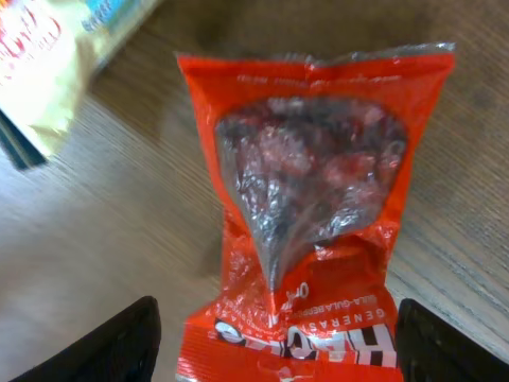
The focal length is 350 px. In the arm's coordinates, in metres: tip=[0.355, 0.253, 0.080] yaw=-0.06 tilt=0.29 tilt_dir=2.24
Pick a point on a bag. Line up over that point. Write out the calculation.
Bag: at (30, 47)
Where the gripper would land: (309, 221)
Offset right in the image ≈ -0.114 m
Offset up in the image ≈ 0.081 m
Image right, in the arm's axes = (cos(yaw), sin(yaw)) = (cos(-0.06), sin(-0.06)) = (0.998, -0.060)
Image up, in the arm's axes = (-sin(yaw), cos(yaw)) = (0.060, 0.998)
Move = offset right · image right + offset up · image up = -0.114 · (0.998, -0.060) + 0.081 · (0.060, 0.998) = (-0.109, 0.088) m
New position = tip + move = (0.355, 0.253) + (-0.109, 0.088) = (0.246, 0.341) m
Length of the move = √((-0.109)² + 0.088²) = 0.140 m
Already lined up (within 0.02 m)? 0.140 ≥ 0.02, so no
